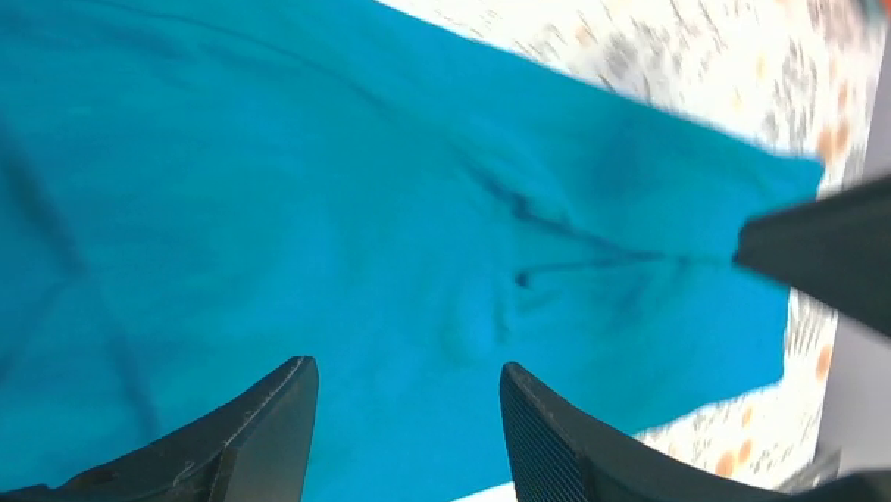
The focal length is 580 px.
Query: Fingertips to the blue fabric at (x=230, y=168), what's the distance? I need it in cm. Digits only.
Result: 10.2
